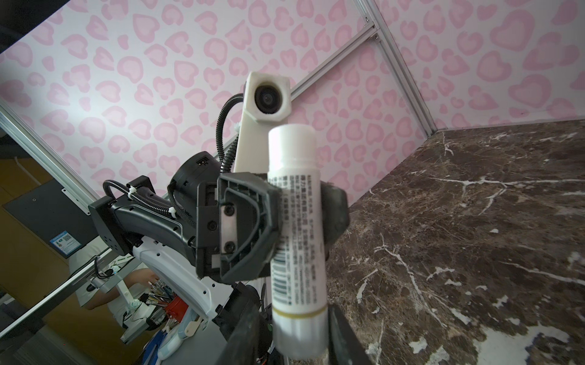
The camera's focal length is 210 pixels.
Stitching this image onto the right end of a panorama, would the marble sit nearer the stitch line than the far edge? no
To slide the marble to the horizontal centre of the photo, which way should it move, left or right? left
